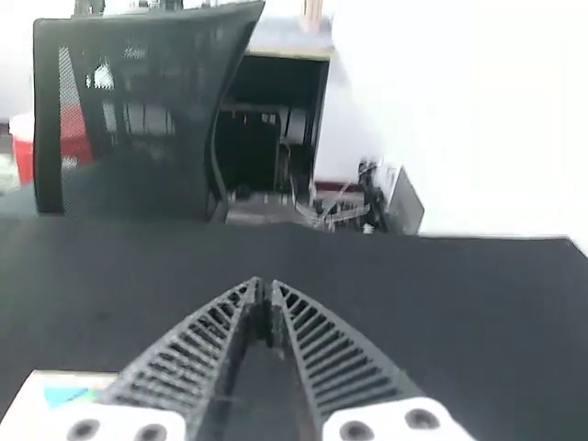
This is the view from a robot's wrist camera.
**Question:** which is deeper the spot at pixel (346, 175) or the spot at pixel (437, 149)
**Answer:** the spot at pixel (346, 175)

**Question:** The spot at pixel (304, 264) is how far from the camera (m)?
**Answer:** approx. 0.516 meters

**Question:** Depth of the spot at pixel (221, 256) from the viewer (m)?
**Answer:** approx. 0.509 meters

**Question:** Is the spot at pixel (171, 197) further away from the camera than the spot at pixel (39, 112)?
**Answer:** yep

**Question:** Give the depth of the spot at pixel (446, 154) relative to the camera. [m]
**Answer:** approx. 1.726 meters

